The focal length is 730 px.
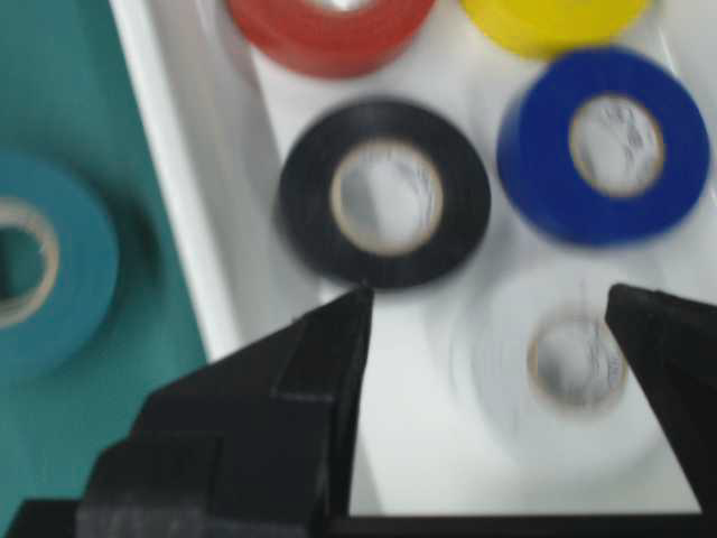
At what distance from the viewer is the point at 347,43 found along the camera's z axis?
241mm

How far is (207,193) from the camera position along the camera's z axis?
0.21 metres

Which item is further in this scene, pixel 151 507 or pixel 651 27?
pixel 651 27

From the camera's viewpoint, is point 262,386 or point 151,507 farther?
point 262,386

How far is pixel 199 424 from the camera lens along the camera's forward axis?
0.281 feet

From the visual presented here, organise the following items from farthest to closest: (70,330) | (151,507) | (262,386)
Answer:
(70,330) > (262,386) > (151,507)

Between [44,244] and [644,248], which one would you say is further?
[644,248]

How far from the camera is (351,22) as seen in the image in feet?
0.79

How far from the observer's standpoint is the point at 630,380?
251 millimetres

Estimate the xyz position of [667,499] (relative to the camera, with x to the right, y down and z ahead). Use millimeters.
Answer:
(111, 78, 259)

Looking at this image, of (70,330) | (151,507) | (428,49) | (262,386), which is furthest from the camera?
(428,49)

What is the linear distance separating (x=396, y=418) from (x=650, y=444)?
3.74 inches

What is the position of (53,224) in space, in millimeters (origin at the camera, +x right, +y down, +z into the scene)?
(-91, -17, 220)

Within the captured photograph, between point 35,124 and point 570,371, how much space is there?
201 millimetres

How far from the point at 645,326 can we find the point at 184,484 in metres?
0.11

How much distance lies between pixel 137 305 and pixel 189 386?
0.507 feet

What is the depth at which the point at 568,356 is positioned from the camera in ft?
0.86

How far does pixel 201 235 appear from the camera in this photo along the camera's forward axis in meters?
0.20

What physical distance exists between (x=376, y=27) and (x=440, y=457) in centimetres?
14.8

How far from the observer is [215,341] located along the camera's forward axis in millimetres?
200

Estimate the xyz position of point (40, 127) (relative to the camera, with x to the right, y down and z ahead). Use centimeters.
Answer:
(-10.3, -5.0, 23.9)

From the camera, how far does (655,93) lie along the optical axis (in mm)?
259

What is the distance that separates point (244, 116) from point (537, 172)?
101 mm
